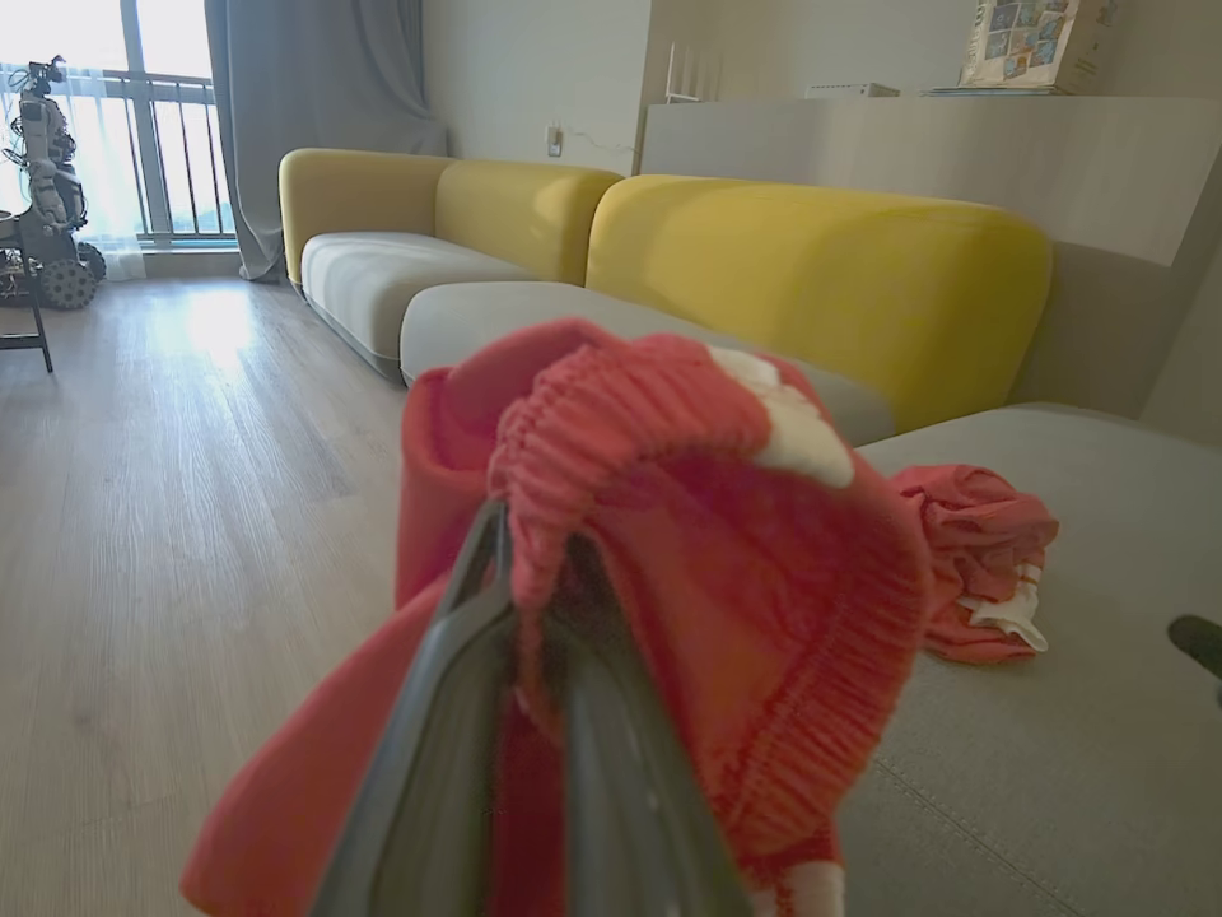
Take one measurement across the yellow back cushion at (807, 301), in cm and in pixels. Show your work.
True size ≈ 114.8 cm
Edge pixels: (588, 275), (1034, 328)
Size in pixels = √((1034 - 588)² + (328 - 275)²) = 449 px
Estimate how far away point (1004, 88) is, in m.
1.284
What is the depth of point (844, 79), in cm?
183.0
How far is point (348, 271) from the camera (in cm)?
215.0
